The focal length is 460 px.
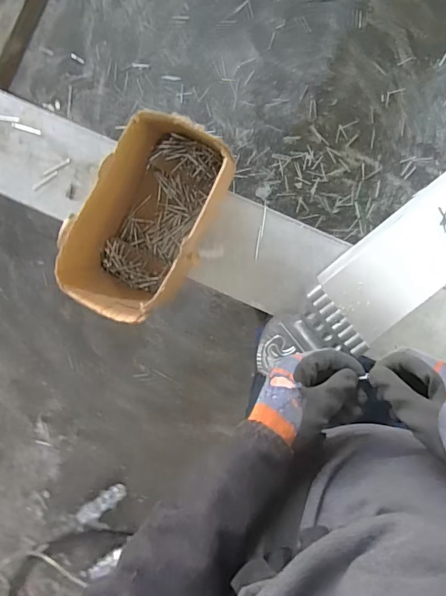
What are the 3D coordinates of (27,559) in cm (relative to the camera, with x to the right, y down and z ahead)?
(-59.4, 79.2, 155.1)

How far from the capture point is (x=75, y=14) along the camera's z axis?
4.198ft

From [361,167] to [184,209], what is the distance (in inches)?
29.49

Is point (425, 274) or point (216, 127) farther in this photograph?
point (216, 127)

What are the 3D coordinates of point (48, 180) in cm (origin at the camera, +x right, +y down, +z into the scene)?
(-27.4, -18.8, 72.2)

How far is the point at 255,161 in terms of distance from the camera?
1.29m

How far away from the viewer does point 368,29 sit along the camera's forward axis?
117.2cm

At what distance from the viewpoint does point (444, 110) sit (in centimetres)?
118.7

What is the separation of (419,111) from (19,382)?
1.44m

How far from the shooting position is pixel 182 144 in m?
0.65

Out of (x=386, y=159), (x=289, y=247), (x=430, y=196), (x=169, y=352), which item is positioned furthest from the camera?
(x=169, y=352)

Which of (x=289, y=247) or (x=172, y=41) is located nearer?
(x=289, y=247)

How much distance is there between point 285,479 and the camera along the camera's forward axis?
45.0 centimetres

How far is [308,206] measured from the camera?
128.9 cm

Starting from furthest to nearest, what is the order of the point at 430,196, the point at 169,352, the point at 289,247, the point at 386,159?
the point at 169,352 > the point at 386,159 > the point at 289,247 > the point at 430,196

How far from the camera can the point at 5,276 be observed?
56.69 inches

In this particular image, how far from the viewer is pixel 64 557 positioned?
149.7 centimetres

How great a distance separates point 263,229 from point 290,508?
38.3 centimetres

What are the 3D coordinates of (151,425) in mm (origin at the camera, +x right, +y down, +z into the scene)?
(-218, 386, 1489)

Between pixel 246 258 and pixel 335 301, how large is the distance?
6.81 inches

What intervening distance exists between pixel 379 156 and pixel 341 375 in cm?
93.1

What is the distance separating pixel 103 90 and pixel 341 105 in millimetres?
699

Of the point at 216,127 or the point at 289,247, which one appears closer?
the point at 289,247
